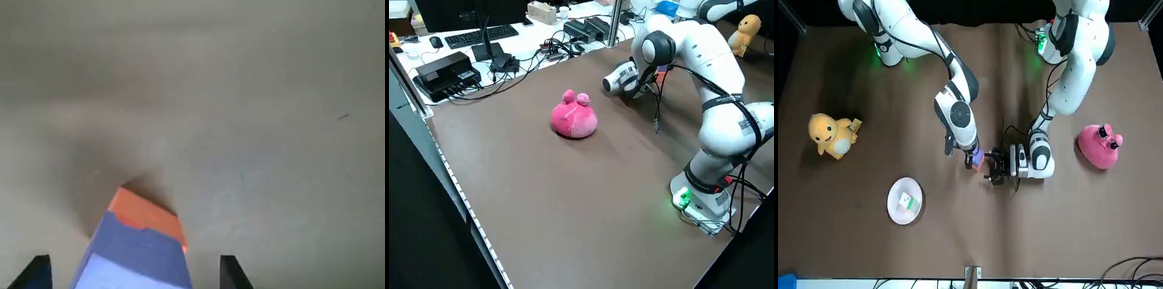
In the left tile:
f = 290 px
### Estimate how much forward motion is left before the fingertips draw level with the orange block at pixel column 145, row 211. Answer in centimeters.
It's 7.6 cm.

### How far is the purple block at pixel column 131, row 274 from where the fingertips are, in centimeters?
Around 1.9 cm, I'd say.

